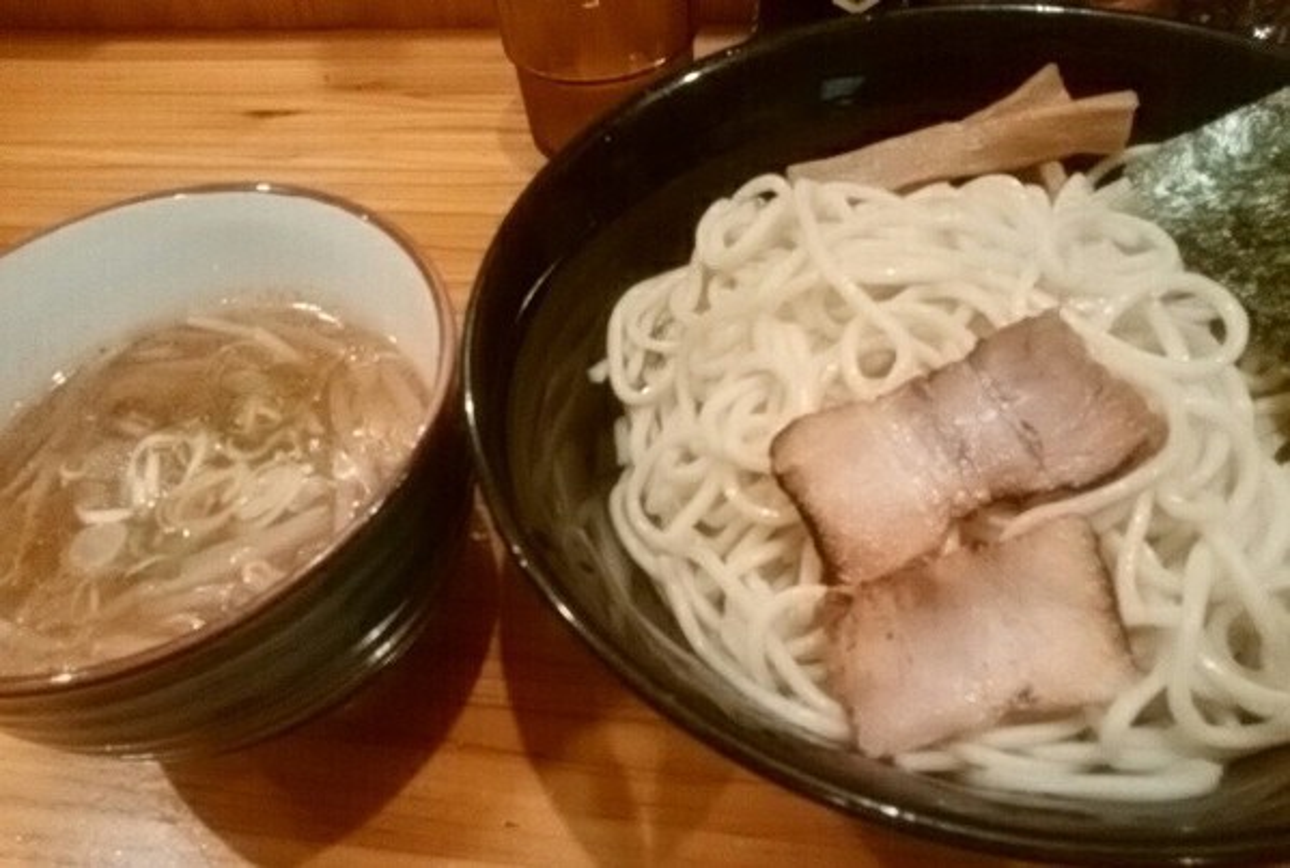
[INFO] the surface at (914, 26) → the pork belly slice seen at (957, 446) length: 12.2 cm.
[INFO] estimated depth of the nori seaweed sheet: 50.7 cm.
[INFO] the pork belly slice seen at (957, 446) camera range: 46.5 cm.
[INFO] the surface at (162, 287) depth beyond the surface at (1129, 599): 8.6 cm.
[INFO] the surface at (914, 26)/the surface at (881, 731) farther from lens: The surface at (914, 26).
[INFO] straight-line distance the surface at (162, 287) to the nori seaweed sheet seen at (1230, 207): 25.7 cm.
